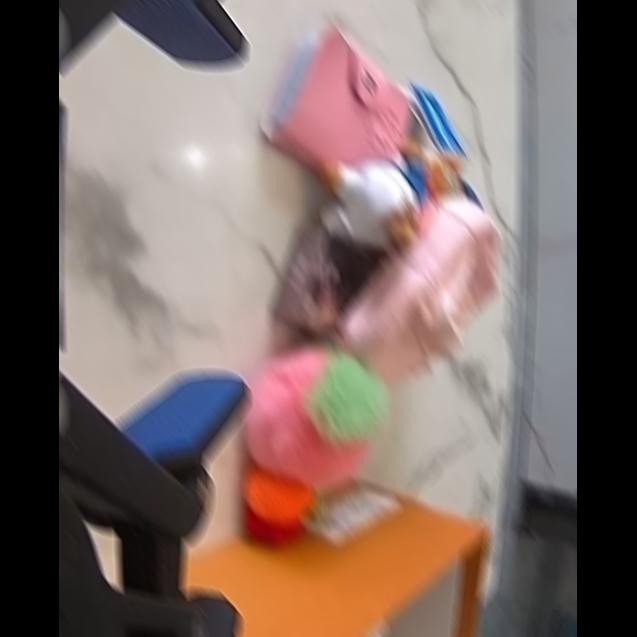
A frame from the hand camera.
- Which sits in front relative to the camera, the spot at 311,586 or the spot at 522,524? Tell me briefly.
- Going with the spot at 311,586.
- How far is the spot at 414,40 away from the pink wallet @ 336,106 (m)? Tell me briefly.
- 0.130 metres
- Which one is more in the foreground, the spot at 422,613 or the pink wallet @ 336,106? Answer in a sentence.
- The nearer one is the pink wallet @ 336,106.
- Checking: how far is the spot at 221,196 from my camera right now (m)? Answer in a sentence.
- The camera is 0.339 metres from the spot at 221,196.
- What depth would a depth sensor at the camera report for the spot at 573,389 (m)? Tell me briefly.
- 1.658 metres, roughly.
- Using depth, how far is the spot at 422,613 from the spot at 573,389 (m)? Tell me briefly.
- ~1.371 metres
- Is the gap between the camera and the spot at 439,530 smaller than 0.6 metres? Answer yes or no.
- Yes.
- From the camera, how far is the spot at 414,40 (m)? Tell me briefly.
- 0.440 metres.
